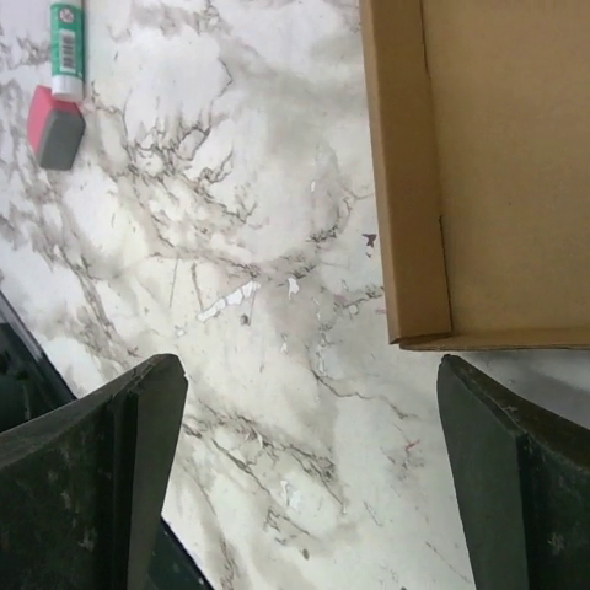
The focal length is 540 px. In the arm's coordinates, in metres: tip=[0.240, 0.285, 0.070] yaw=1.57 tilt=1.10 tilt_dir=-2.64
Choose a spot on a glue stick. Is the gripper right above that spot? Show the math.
Glue stick: at (65, 42)
Spot straight below the gripper: (423, 352)
Gap right in the picture: about -0.265 m
Gap up in the picture: about 0.199 m
Picture right, in the arm's axes = (cos(yaw), sin(yaw)) = (cos(1.57), sin(1.57)) = (0.001, 1.000)
Picture up, in the arm's axes = (-sin(yaw), cos(yaw)) = (-1.000, 0.001)
Move = gap right * picture right + gap up * picture up = -0.265 * (0.001, 1.000) + 0.199 * (-1.000, 0.001) = (-0.199, -0.265) m
Target = tip + move = (0.240, 0.285) + (-0.199, -0.265) = (0.041, 0.020) m
Distance to move = sqrt((-0.199)^2 + (-0.265)^2) = 0.331 m
Lined up (within 0.02 m)? 0.331 >= 0.02, so no
